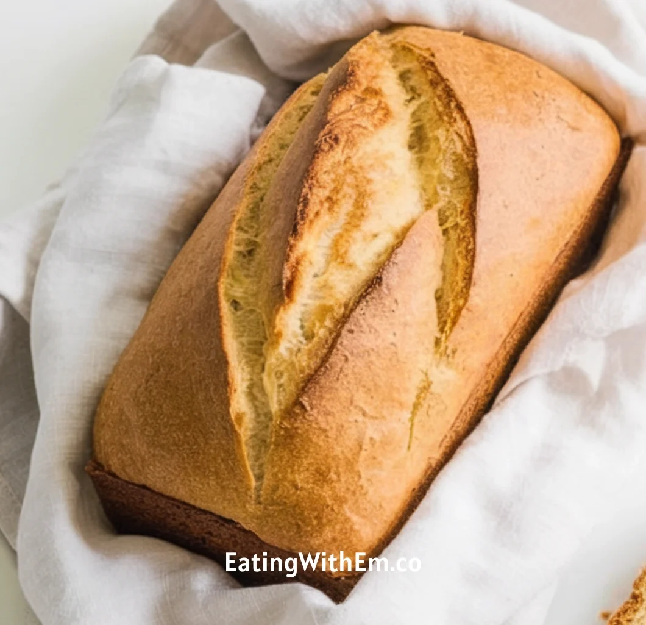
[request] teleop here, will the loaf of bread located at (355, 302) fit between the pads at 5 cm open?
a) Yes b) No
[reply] b
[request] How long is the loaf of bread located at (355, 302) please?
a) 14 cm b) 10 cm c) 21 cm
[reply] c
